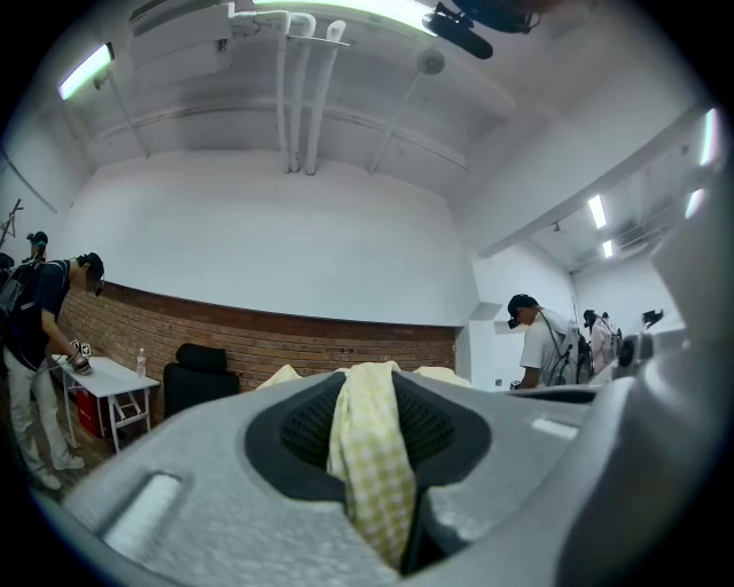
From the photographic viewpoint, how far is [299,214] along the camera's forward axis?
133.5cm

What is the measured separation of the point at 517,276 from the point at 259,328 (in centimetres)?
323.3

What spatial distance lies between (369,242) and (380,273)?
29.3cm

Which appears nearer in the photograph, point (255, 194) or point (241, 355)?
point (241, 355)

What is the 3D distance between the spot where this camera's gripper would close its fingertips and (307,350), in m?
1.247

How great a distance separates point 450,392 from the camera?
75 mm

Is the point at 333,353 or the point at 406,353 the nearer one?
the point at 333,353

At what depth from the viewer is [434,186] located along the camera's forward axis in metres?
1.899

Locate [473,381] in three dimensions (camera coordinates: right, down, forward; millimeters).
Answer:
(977, 822, 1333)

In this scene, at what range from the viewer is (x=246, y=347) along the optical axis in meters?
1.079

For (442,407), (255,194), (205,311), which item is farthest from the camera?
(255,194)

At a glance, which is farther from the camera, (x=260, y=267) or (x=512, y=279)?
(x=512, y=279)

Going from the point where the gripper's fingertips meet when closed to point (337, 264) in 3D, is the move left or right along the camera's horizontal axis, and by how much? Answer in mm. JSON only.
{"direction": "left", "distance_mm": 228}

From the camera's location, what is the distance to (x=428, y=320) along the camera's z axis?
4.708 ft

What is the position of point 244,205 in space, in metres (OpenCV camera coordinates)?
(-1.025, -0.728, 1.202)

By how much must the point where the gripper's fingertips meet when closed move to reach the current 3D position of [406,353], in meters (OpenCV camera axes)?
(0.342, 0.486, 1.320)

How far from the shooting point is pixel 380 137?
1.363 meters

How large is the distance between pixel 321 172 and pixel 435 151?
1.211 m

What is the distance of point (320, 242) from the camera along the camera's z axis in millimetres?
1326

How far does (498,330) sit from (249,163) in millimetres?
3271

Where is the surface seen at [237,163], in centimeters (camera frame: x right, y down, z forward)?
(-129.1, -129.6, 126.5)

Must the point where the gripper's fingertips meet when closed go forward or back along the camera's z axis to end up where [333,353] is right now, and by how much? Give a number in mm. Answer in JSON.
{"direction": "forward", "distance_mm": 1149}

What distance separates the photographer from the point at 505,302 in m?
1.825

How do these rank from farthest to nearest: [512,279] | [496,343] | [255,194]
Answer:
[512,279] → [496,343] → [255,194]

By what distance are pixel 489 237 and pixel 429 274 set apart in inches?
28.50

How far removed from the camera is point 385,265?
1449 millimetres

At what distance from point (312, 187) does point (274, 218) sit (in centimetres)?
48.9
